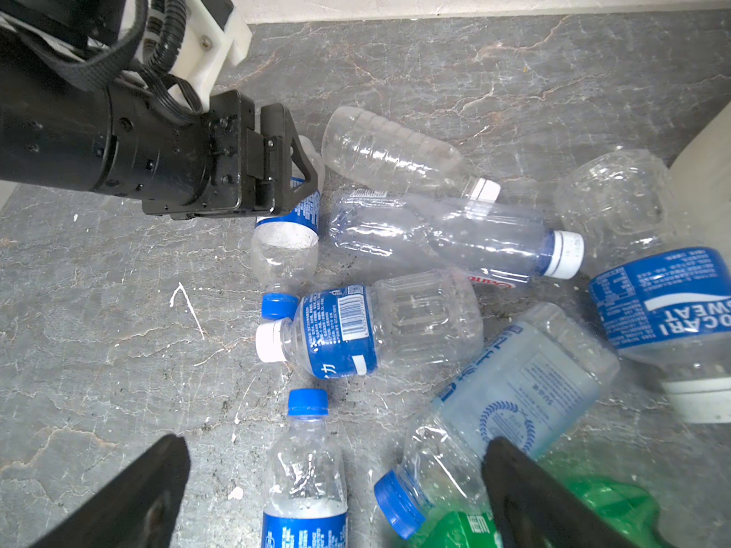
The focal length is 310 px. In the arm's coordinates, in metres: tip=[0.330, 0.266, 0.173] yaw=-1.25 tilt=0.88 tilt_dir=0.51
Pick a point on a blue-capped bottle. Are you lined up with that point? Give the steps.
Blue-capped bottle: pixel (304, 486)
Spot straight below the gripper: (378, 425)
Gap right in the picture ≈ -0.044 m
Gap up in the picture ≈ -0.031 m
Picture right, in the arm's axes = (cos(yaw), sin(yaw)) = (cos(-1.25), sin(-1.25)) = (0.315, -0.949)
Picture up, in the arm's axes = (-sin(yaw), cos(yaw)) = (0.949, 0.315)
Move = gap right × picture right + gap up × picture up = -0.044 × (0.315, -0.949) + (-0.031) × (0.949, 0.315) = (-0.043, 0.032) m
Target = tip + move = (0.330, 0.266) + (-0.043, 0.032) = (0.287, 0.298) m
Length of the move = √((-0.043)² + 0.032²) = 0.054 m
Lined up (within 0.02 m)? 0.054 ≥ 0.02, so no
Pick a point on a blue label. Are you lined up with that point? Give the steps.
Blue label: pixel (672, 295)
Spot straight below the gripper: (378, 425)
Gap right in the picture ≈ 0.175 m
Gap up in the picture ≈ 0.065 m
Picture right, in the arm's axes = (cos(yaw), sin(yaw)) = (cos(-1.25), sin(-1.25)) = (0.315, -0.949)
Picture up, in the arm's axes = (-sin(yaw), cos(yaw)) = (0.949, 0.315)
Move = gap right × picture right + gap up × picture up = 0.175 × (0.315, -0.949) + 0.065 × (0.949, 0.315) = (0.117, -0.146) m
Target = tip + move = (0.330, 0.266) + (0.117, -0.146) = (0.447, 0.120) m
Length of the move = √(0.117² + (-0.146)²) = 0.187 m
Lined up (within 0.02 m)? 0.187 ≥ 0.02, so no
